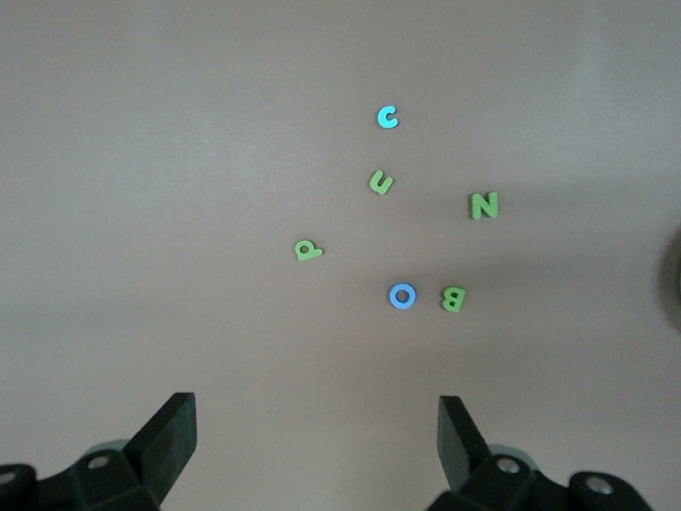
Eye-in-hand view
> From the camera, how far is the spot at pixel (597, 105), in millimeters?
491 millimeters.
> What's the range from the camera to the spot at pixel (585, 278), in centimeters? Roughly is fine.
53 centimeters.
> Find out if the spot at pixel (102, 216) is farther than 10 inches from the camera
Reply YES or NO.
YES.
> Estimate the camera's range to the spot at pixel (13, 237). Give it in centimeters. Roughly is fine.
54 centimeters.
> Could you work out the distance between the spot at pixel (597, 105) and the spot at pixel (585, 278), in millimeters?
213 millimeters.
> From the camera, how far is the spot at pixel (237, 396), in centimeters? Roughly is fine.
57 centimeters.
